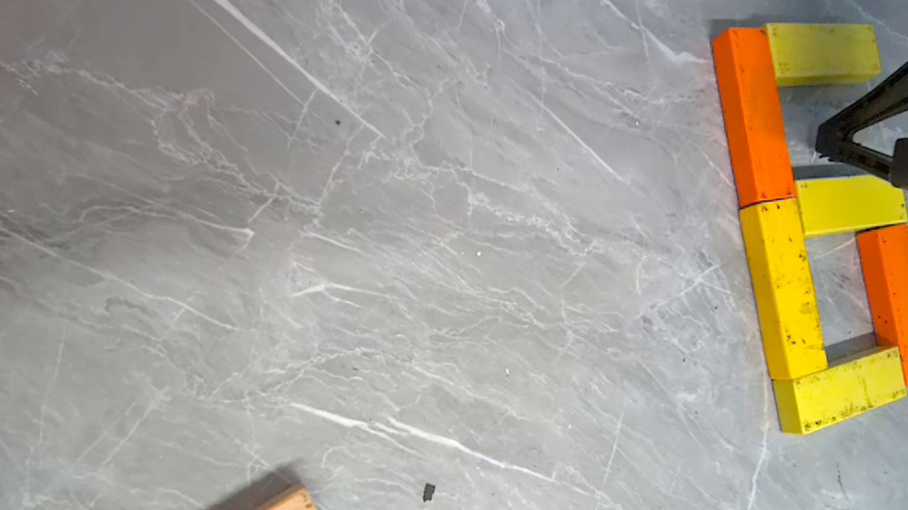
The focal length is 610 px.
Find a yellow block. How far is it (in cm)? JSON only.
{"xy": [786, 301], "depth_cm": 33.1}
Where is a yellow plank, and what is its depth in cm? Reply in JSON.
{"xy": [847, 205], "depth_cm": 35.4}
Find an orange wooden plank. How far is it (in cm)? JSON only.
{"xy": [883, 247], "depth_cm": 36.4}
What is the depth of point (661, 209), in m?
0.321
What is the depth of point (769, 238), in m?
0.329
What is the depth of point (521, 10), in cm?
29.8
